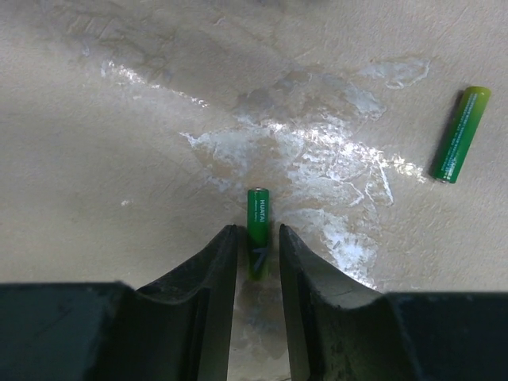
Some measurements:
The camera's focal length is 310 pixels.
how long is the green battery at (452, 152) 43 millimeters
